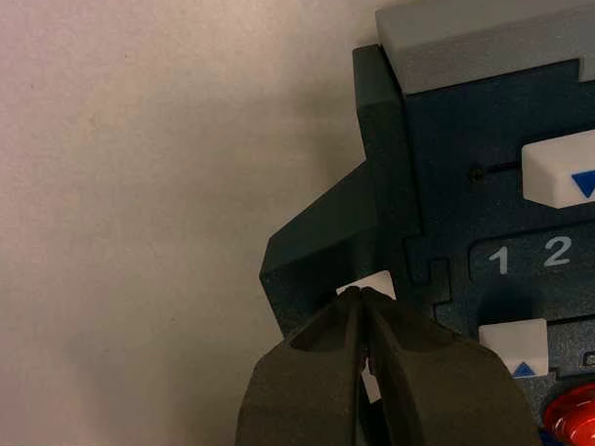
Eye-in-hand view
The distance from the camera to the spot at pixel [468, 281] comes out to 10.9 centimetres.
The spot at pixel [42, 384] and the spot at pixel [561, 209] differ in depth, and the closer of them is the spot at pixel [561, 209].
The distance between the lens and the spot at pixel [11, 51] is 18.6 centimetres.
Along the camera's viewing axis, the spot at pixel [332, 416] is 6.9 centimetres out.
Measured from the camera, the spot at pixel [453, 69] is 8.0 centimetres away.
